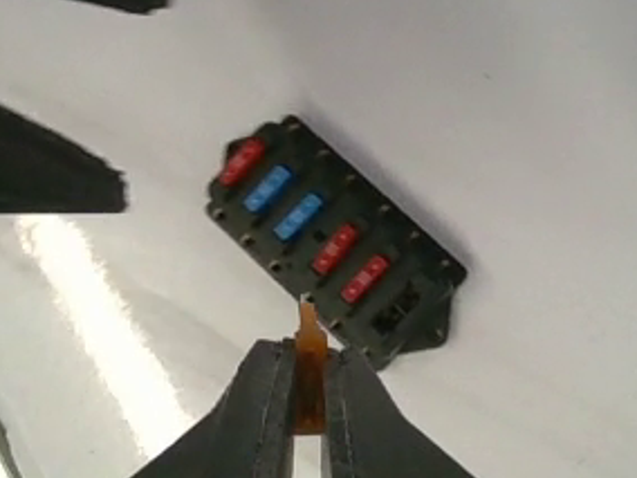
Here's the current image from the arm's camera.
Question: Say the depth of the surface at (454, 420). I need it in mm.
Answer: 329 mm, roughly.

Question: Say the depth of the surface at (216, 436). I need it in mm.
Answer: 98 mm, roughly.

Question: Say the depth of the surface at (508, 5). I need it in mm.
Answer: 339 mm, roughly.

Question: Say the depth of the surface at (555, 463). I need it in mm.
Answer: 320 mm, roughly.

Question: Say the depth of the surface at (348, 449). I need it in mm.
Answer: 94 mm, roughly.

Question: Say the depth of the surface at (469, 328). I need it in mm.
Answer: 331 mm, roughly.

